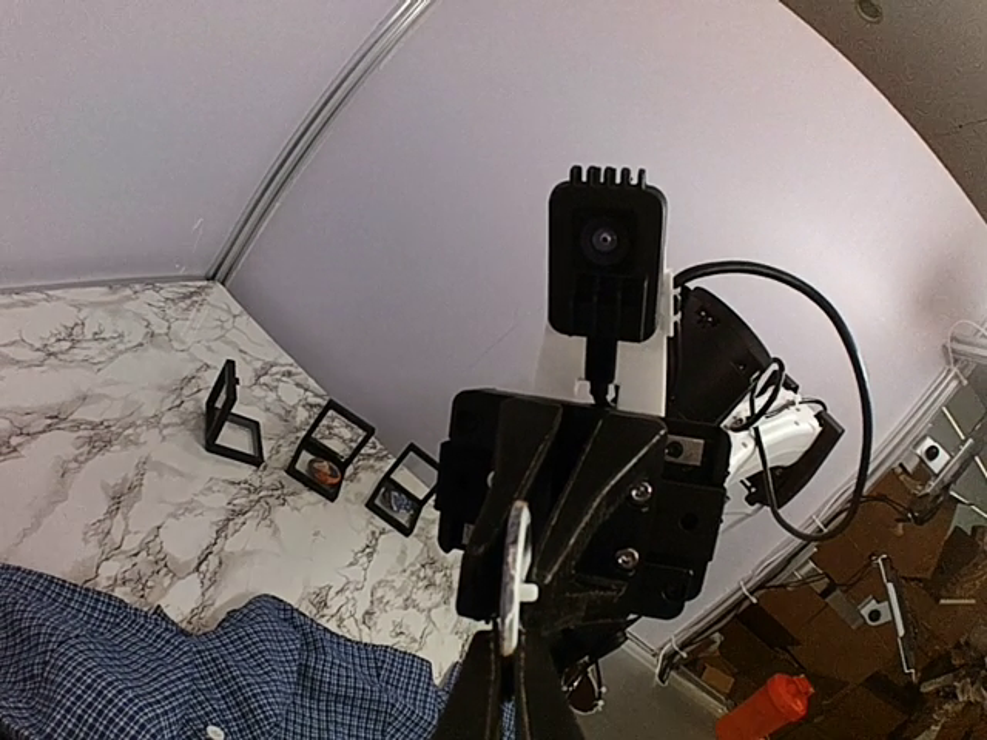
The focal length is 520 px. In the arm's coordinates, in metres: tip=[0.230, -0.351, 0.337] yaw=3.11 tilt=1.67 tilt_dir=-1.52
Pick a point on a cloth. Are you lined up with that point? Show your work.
Cloth: at (94, 666)
Going straight down, the gripper lands: below the image
Error right in the image ≈ -0.091 m
Error up in the image ≈ 0.055 m
Image right, in the arm's axes = (cos(yaw), sin(yaw)) = (cos(3.11), sin(3.11)) = (-1.000, 0.032)
Image up, in the arm's axes = (-sin(yaw), cos(yaw)) = (-0.032, -1.000)
Move = error right × image right + error up × image up = -0.091 × (-1.000, 0.032) + 0.055 × (-0.032, -1.000) = (0.089, -0.058) m
Target = tip + move = (0.230, -0.351) + (0.089, -0.058) = (0.319, -0.409) m
Length of the move = √(0.089² + (-0.058)²) = 0.106 m
Lined up (within 0.02 m)? 0.106 ≥ 0.02, so no
